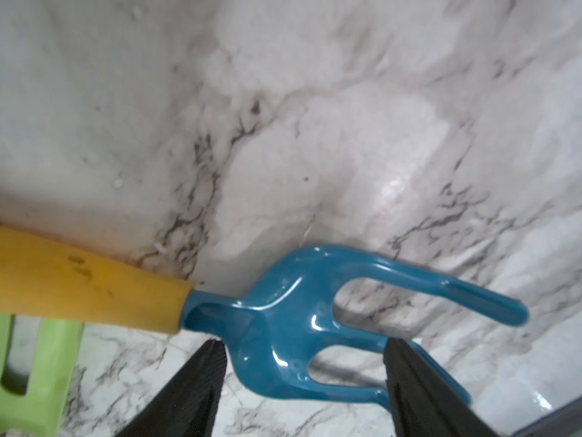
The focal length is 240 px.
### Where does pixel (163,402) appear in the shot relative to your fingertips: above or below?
Below

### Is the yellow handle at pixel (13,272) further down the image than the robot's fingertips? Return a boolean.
False

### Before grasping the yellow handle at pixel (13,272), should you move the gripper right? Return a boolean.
False

